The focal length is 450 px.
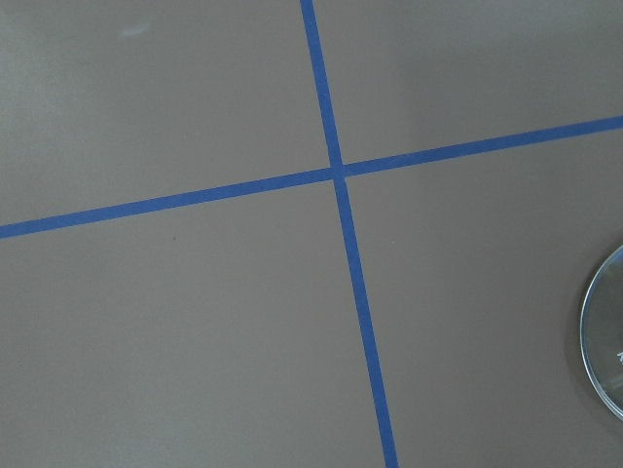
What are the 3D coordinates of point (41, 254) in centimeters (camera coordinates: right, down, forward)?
(-21.9, 1.5, 36.6)

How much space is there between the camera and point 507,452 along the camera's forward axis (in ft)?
1.20

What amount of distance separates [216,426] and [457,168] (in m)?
0.29

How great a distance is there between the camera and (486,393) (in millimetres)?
367

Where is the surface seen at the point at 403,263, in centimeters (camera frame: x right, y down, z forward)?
(7.5, 2.3, 36.9)

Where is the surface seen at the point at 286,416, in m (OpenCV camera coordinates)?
(-0.020, 0.146, 0.364)

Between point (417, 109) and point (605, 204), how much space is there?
175 millimetres

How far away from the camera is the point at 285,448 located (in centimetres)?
36.4

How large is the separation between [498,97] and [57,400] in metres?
0.44

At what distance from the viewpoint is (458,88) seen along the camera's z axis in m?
0.37

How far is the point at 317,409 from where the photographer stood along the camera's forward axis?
365 mm

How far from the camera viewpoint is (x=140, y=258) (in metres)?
0.37

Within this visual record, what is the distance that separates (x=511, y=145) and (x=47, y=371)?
421 mm

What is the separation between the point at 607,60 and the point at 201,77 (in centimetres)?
33.8

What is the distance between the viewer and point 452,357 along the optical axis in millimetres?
367

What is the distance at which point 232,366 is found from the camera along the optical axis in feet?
1.20

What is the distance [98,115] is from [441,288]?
314 mm

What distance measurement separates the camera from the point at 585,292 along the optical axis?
1.193 feet
